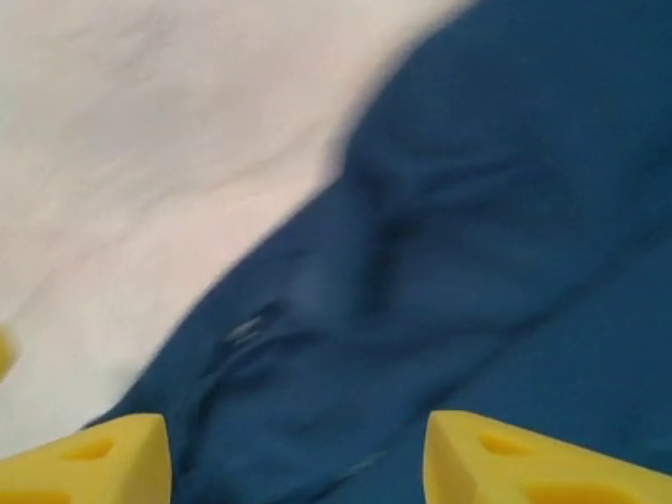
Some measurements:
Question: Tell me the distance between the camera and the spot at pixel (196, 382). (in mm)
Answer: Looking through the camera, the spot at pixel (196, 382) is about 406 millimeters away.

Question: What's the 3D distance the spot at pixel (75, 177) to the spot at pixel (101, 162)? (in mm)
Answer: Taking depth into account, the spot at pixel (75, 177) and the spot at pixel (101, 162) are 36 millimeters apart.

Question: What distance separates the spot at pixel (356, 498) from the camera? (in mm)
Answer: The range from the camera to the spot at pixel (356, 498) is 337 millimeters.

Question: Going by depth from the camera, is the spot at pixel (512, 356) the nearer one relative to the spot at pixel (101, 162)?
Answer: Yes

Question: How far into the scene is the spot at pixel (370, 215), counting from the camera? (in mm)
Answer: The depth of the spot at pixel (370, 215) is 318 millimeters.

